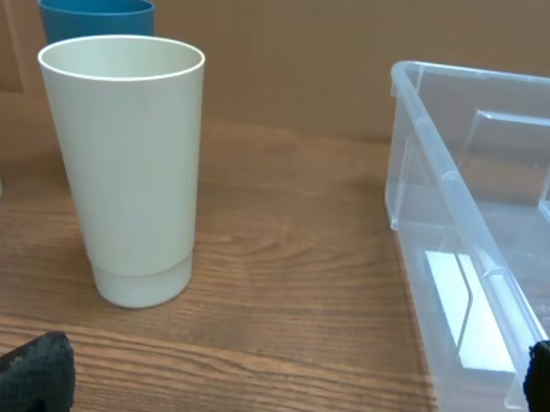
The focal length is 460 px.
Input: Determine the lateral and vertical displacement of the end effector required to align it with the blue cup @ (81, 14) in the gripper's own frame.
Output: left by 16.6cm and up by 4.0cm
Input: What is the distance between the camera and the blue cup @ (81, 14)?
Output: 34.3cm
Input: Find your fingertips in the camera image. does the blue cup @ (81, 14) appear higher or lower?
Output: higher
